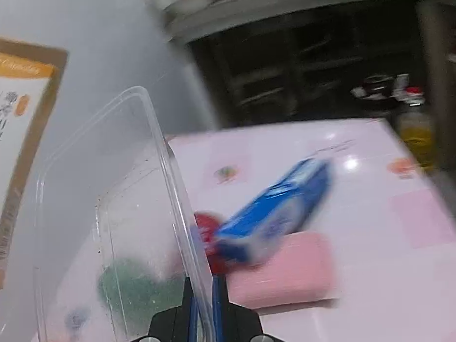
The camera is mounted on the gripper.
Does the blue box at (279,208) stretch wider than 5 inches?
no
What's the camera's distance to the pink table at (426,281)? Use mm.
236 millimetres
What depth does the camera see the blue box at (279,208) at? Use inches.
12.7 inches
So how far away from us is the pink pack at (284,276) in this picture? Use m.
0.285 metres
